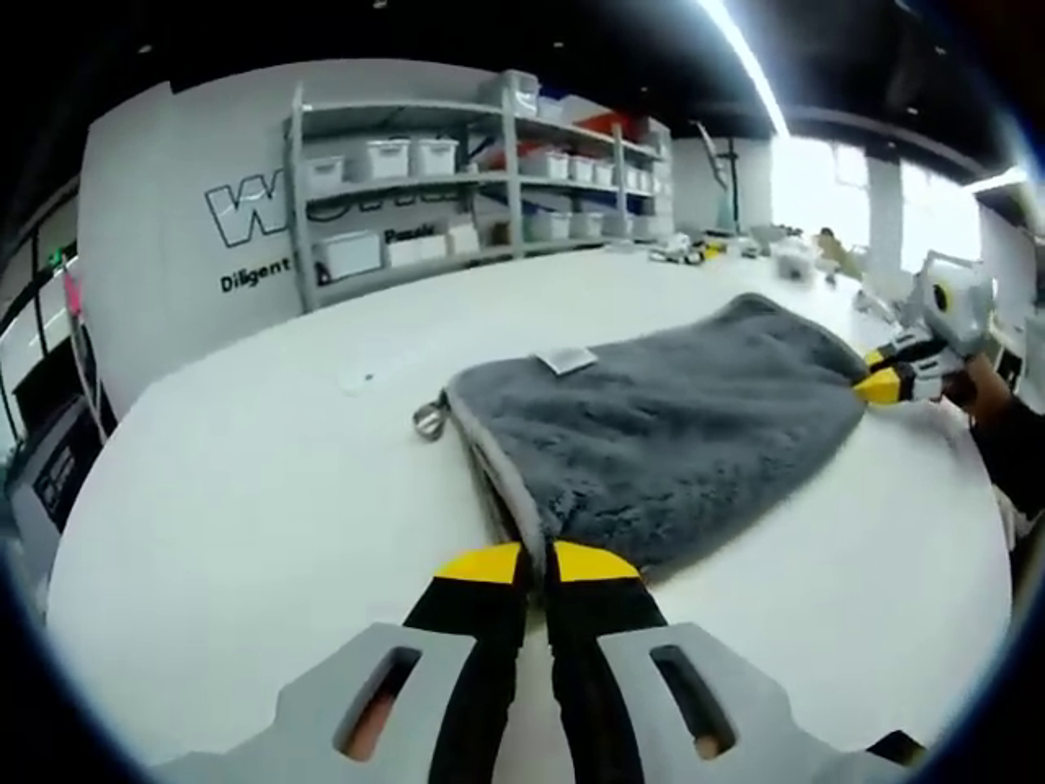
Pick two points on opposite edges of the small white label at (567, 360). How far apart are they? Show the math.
Physical size ≈ 3.7 cm
Opposite edges: (544, 362), (597, 359)
Size in pixels = √((597 - 544)² + (362 - 359)²) = 53 px
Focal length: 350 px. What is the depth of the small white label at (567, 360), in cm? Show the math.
Distance from the camera = focal length · physical size / size in pixels = 350 · 3.7 / 53 = 24.4 cm
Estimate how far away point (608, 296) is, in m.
0.550
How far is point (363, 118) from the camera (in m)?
1.505
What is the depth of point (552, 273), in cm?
79.9
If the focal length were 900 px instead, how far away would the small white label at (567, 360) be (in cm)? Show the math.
Distance from the camera = focal length · physical size / size in pixels = 900 · 3.7 / 53 = 62.8 cm
